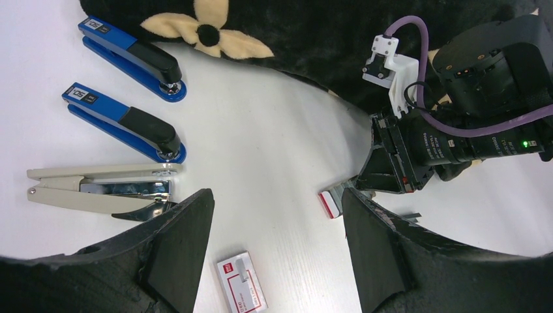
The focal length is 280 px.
The z-distance from the camera to the cream stapler at (91, 186) is 12.1 inches.
The z-distance from the camera to the point at (198, 255) is 4.7 inches.
The z-distance from the camera to the point at (237, 223) is 13.9 inches.
The z-distance from the camera to the point at (231, 106) is 16.0 inches.
